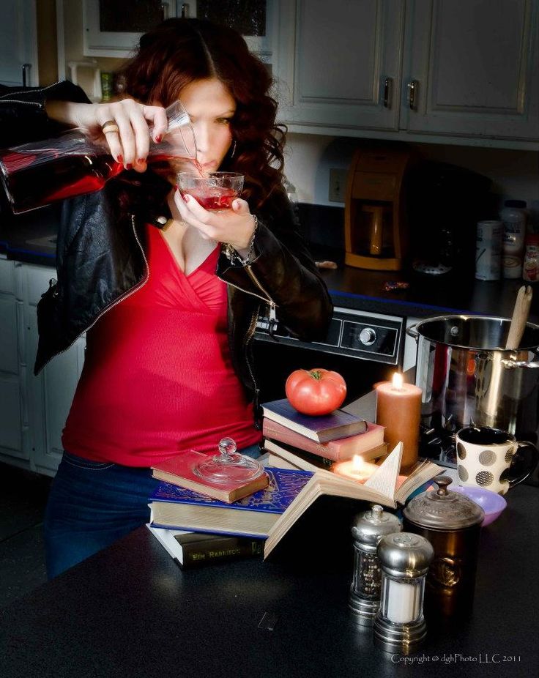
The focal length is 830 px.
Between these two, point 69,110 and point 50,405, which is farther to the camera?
point 50,405

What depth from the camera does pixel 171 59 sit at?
1.56 metres

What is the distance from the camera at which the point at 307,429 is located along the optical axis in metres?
1.23

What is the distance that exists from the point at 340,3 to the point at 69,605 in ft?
7.81

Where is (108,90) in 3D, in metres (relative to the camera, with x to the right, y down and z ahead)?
(-0.68, -1.05, 3.50)

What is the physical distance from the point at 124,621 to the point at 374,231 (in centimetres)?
221

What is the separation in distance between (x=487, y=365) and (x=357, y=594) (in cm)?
55

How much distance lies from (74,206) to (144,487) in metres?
0.56

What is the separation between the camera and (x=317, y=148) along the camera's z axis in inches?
132

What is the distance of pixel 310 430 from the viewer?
123 centimetres

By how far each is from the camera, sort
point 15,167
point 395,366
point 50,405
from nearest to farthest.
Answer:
1. point 15,167
2. point 395,366
3. point 50,405

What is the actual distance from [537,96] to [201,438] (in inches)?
64.8

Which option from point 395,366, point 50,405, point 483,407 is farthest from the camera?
point 50,405

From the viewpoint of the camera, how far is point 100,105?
1300 millimetres

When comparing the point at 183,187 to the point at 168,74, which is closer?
the point at 183,187

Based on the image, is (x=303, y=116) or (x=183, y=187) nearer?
(x=183, y=187)

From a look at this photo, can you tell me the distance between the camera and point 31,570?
2773mm

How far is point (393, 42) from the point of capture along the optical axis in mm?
2760

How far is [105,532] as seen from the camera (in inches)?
56.3

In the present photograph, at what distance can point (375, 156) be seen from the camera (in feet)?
9.75

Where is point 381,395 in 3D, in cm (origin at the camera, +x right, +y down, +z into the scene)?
(18, 9, 131)

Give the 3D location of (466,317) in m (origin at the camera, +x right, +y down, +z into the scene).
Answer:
(0.39, -0.04, 1.66)

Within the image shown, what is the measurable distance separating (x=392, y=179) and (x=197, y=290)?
1454 millimetres
